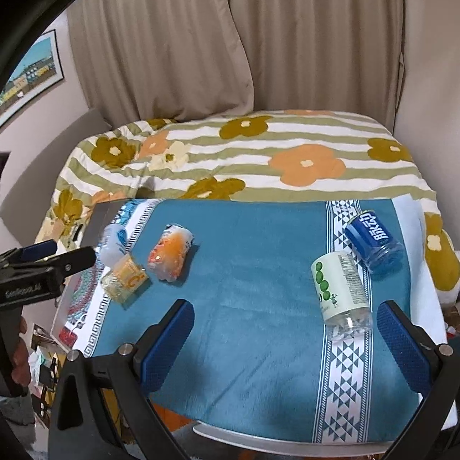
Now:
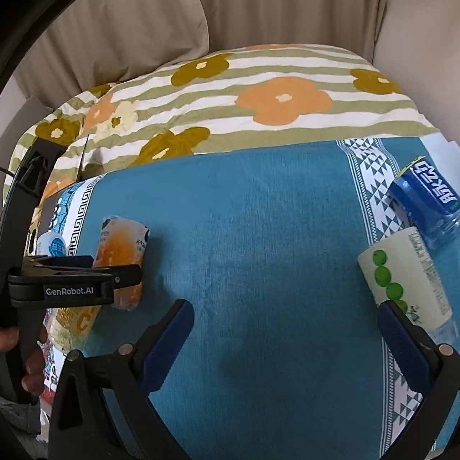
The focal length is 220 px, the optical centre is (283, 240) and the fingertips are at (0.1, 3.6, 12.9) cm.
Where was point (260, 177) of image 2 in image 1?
[267, 220]
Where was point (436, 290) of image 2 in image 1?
[351, 288]
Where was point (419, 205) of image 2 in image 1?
[360, 242]
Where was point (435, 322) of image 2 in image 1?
[348, 307]
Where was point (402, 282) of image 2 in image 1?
[328, 280]
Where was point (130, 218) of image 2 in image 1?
[185, 228]
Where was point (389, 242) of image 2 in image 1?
[325, 257]
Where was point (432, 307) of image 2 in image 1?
[347, 297]
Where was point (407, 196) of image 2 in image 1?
[353, 236]
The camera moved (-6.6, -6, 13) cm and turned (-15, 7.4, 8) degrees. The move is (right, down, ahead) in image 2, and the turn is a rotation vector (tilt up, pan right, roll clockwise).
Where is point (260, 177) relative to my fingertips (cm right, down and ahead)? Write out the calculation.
In image 1: (267, 220)
Lens distortion: small
With the camera's turn undone = (267, 220) rotated by (15, -7.4, -8) degrees = (229, 163)
Disparity in x = 229 − 260 = -31 px
Pixels from centre = 229 − 283 = -54 px
Depth = (focal length × move right − pixels from centre × move ahead) / disparity = (220 × (-6.6) − (-54) × 13) / (-31) = (-1452 − (-702)) / (-31) = -750 / (-31) = 24.2 cm
Right of the camera ≈ -2.7 cm
Down from the camera ≈ -7.2 cm
Offset = (right, down, depth) − fingertips = (-2.7, -7.2, 24.2) − (0.1, 3.6, 12.9) = (-2.8, -10.8, 11.3) cm
Would closing now pinch that exact spot? no
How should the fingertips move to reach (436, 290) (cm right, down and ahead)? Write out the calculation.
In image 1: (351, 288)
Lens distortion: too large to triangulate
Estimated depth ≈ 13.6 cm
Right of the camera ≈ 11.7 cm
Down from the camera ≈ 3.8 cm
Offset = (right, down, depth) − fingertips = (11.7, 3.8, 13.6) − (0.1, 3.6, 12.9) = (11.6, 0.2, 0.7) cm
Would closing now pinch that exact spot? no
